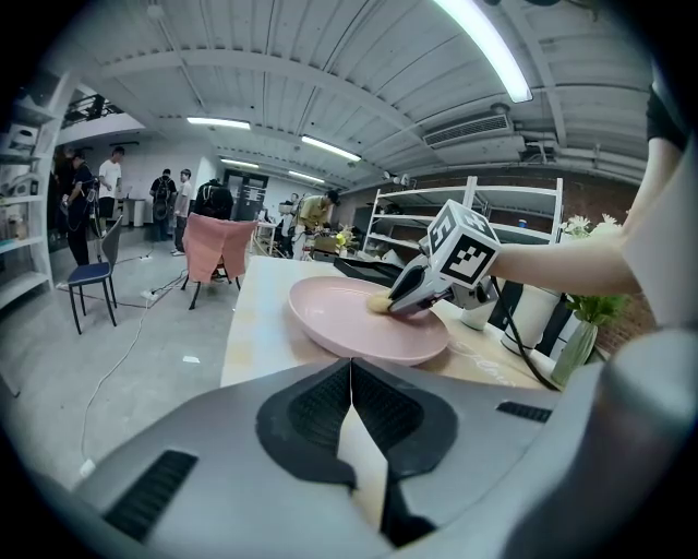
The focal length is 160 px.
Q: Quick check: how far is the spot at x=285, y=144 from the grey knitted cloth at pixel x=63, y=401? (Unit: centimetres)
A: I can't answer that: there isn't a grey knitted cloth in the photo.
Q: I'm wondering how far the spot at x=223, y=168 is from the spot at x=467, y=199. (Unit: centimetres)
A: Approximately 677 centimeters.
Q: what depth is the spot at x=412, y=286 at
(Unit: centimetres)
A: Around 29 centimeters.
Q: Can the camera see the sponge right now? (yes/no)
A: Yes.
